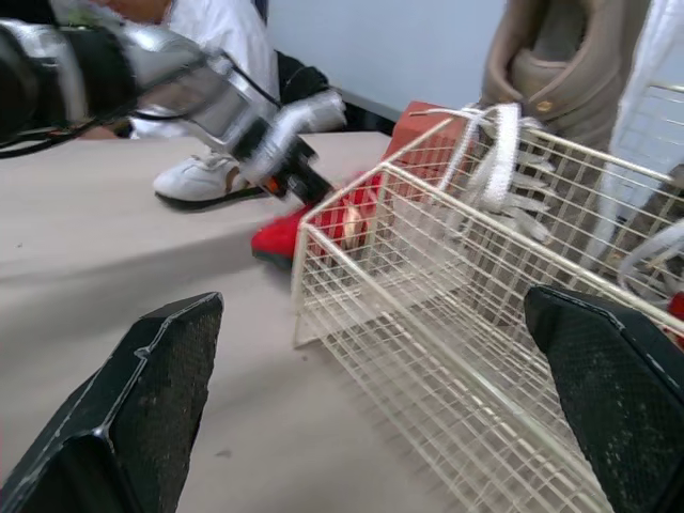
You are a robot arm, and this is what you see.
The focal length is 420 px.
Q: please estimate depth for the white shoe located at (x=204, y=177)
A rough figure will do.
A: From the lens, the white shoe located at (x=204, y=177) is about 0.47 m away.
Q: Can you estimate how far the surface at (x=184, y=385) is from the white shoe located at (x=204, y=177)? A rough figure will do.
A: The real-world distance between the white shoe located at (x=204, y=177) and the surface at (x=184, y=385) is approximately 0.43 m.
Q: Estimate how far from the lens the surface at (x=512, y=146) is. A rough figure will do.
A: Looking through the camera, the surface at (x=512, y=146) is about 0.24 m away.
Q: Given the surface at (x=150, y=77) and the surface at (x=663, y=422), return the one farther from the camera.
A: In this photo, of the surface at (x=150, y=77) and the surface at (x=663, y=422), the more distant one is the surface at (x=150, y=77).
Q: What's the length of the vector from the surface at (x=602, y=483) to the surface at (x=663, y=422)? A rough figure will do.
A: The Euclidean distance from the surface at (x=602, y=483) to the surface at (x=663, y=422) measures 0.02 m.
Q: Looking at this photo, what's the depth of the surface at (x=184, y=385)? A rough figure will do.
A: From the lens, the surface at (x=184, y=385) is about 0.08 m away.
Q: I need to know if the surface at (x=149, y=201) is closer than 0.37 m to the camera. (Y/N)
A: N
